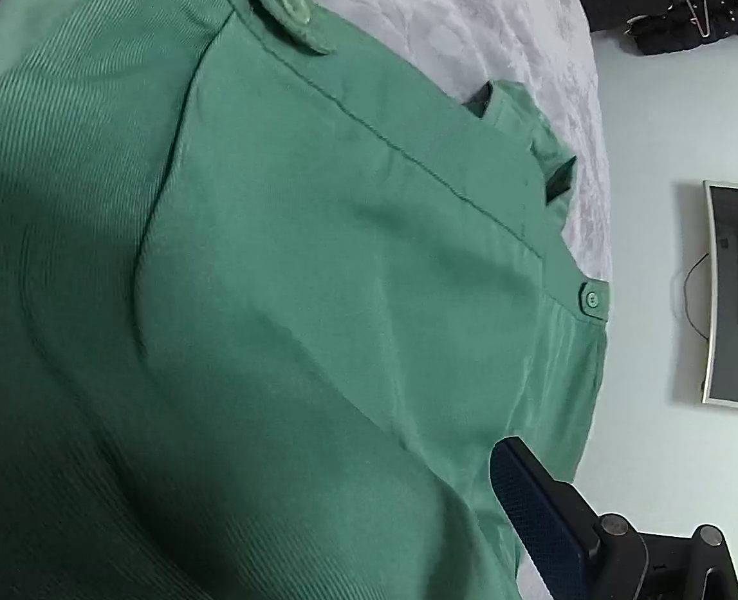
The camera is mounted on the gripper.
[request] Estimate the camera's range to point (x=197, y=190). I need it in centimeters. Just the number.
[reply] 7.8
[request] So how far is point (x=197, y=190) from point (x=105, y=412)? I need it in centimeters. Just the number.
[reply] 5.0
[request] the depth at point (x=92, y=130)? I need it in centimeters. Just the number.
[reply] 5.7
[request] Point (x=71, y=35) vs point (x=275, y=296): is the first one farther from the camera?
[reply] No
